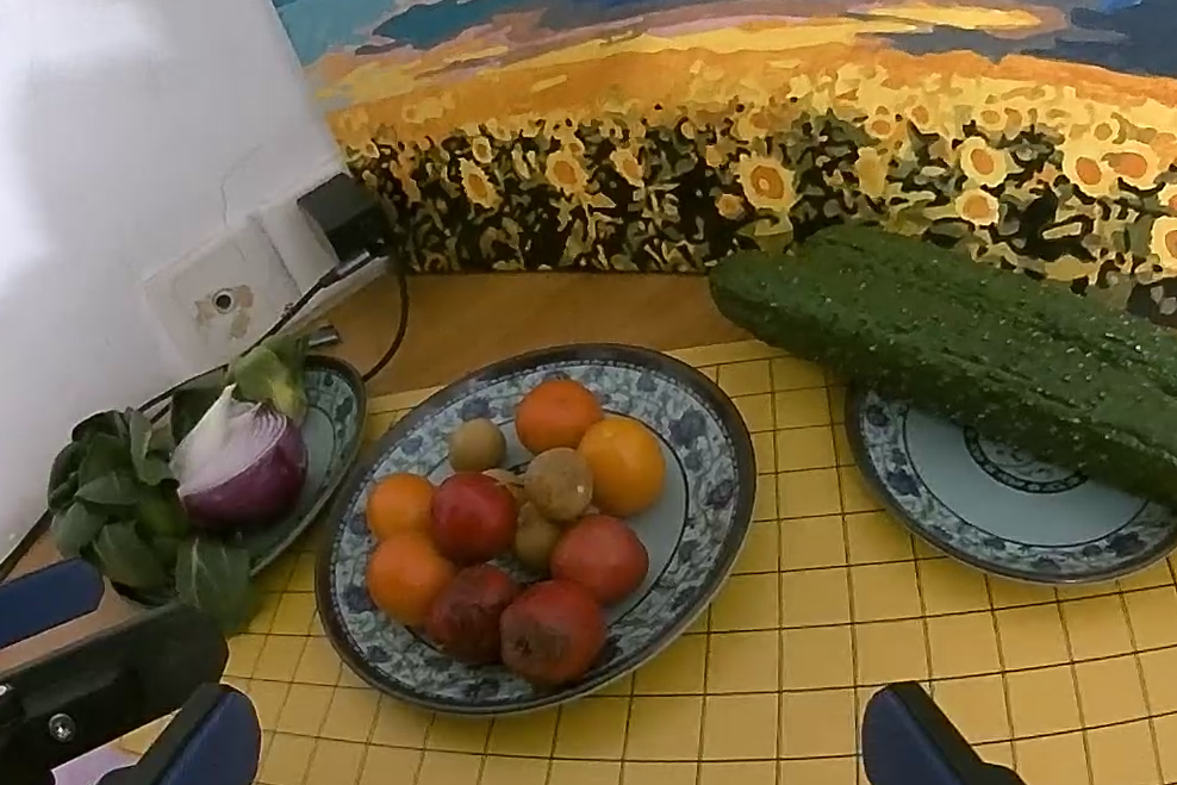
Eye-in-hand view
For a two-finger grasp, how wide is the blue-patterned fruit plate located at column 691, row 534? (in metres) 0.174 m.
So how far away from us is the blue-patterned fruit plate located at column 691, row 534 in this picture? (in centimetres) 25.6 cm.
